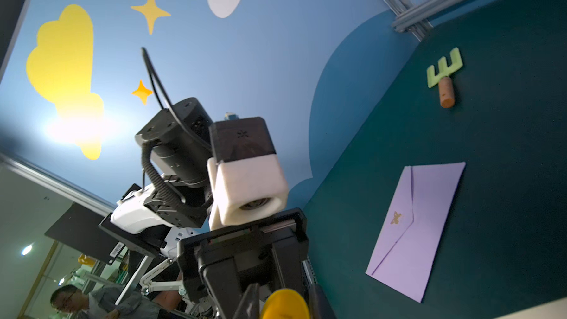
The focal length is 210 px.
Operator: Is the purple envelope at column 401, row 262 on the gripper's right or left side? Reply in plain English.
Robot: To grasp the purple envelope at column 401, row 262, the jaws have to slide right.
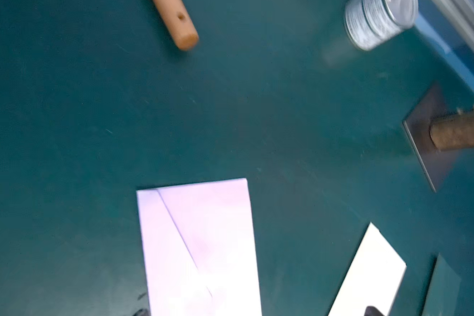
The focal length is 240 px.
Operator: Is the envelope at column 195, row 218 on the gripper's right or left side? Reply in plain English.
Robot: To grasp the envelope at column 195, row 218, the jaws have to slide left.
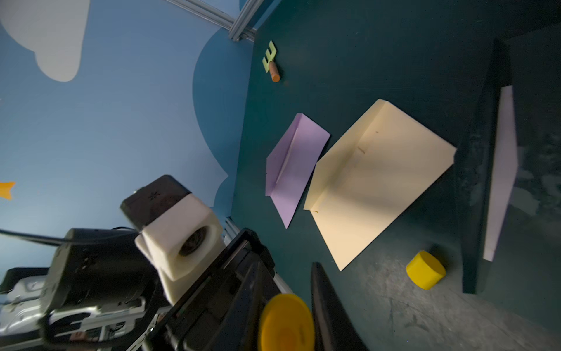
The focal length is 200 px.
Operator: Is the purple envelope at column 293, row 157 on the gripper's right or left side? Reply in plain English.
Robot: To grasp the purple envelope at column 293, row 157, the jaws have to slide right.
